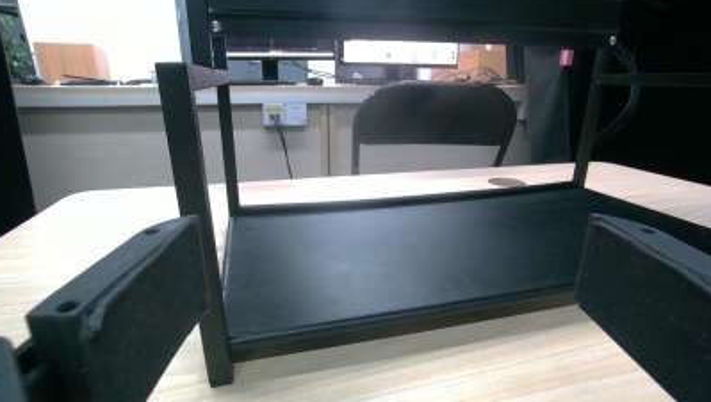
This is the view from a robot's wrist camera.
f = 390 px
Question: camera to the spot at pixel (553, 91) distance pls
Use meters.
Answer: That's 1.473 meters.

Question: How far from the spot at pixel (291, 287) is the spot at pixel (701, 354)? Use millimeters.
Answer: Around 238 millimeters, point to point.

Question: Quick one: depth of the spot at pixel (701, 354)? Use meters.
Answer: Maybe 0.066 meters.

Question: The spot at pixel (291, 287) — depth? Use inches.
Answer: Its depth is about 10.9 inches.

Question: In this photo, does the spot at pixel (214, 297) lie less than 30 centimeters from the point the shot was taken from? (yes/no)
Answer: Yes

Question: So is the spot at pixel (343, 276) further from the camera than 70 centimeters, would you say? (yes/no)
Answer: No

